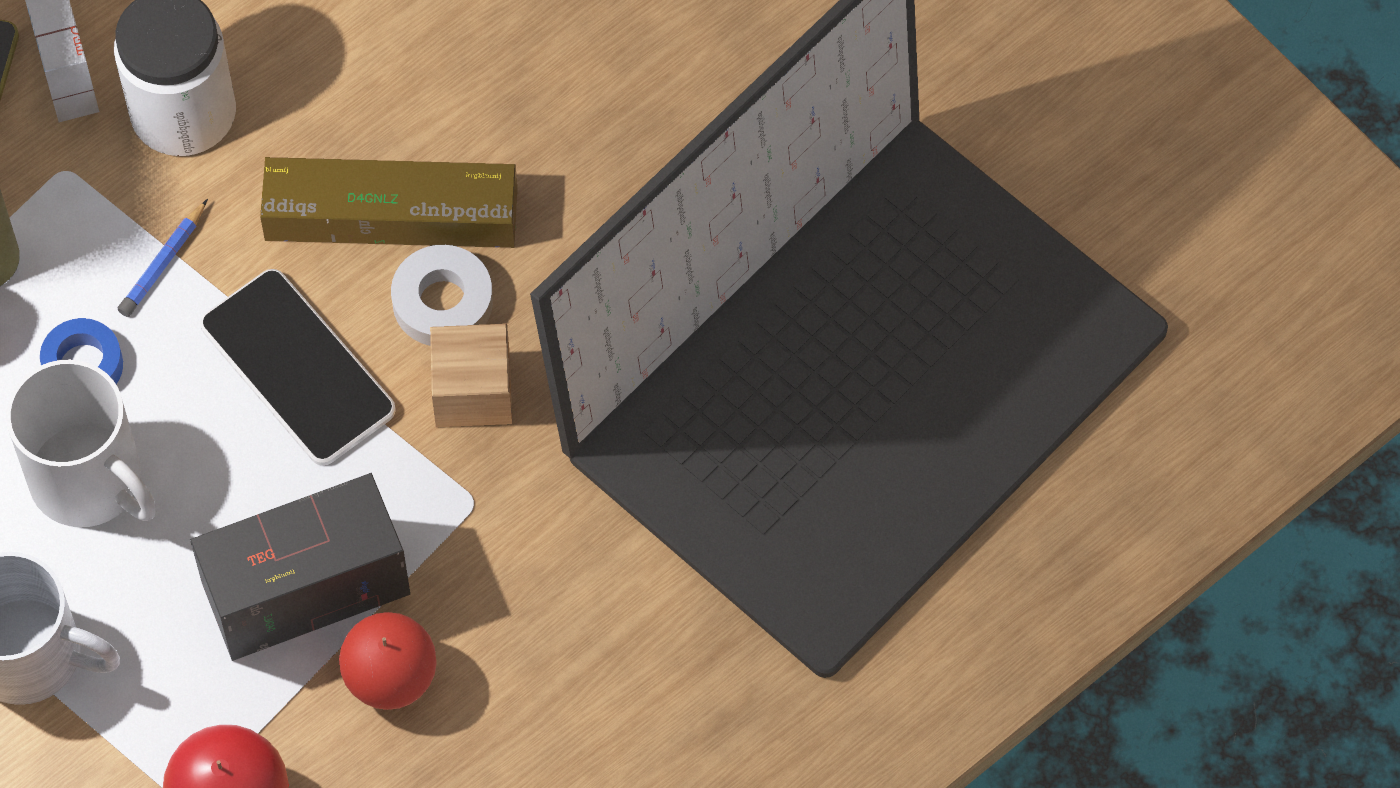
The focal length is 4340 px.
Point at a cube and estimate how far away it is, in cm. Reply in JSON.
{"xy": [471, 375], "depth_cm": 294.7}
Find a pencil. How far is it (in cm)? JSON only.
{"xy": [160, 262], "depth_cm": 302.8}
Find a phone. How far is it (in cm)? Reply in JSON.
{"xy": [297, 367], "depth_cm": 299.6}
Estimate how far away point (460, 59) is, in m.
3.109
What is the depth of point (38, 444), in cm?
296.8
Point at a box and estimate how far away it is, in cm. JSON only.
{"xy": [62, 58], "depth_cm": 302.3}
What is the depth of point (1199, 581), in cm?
294.2
